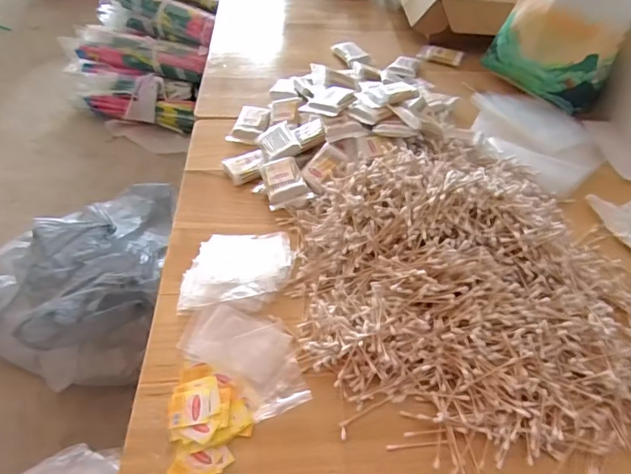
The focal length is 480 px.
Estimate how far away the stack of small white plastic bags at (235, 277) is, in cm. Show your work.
Edge pixels: (183, 273), (290, 273)
Real size ≈ 14.1 cm
Apparent size = 290 - 183 = 107 px
Depth = focal length * real size / apparent size = 480 * 14.1 / 107 = 63.3 cm
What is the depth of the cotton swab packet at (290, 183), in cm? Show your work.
Edge pixels: (283, 157), (295, 207)
Real size ≈ 7.7 cm
Apparent size = sqrt((295 - 283)^2 + (207 - 157)^2) = 51 px
Depth = focal length * real size / apparent size = 480 * 7.7 / 51 = 72.5 cm
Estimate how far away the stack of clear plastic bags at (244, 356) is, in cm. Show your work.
Edge pixels: (200, 310), (303, 403)
Real size ≈ 16.1 cm
Apparent size = sqrt((303 - 200)^2 + (403 - 310)^2) = 139 px
Depth = focal length * real size / apparent size = 480 * 16.1 / 139 = 55.6 cm
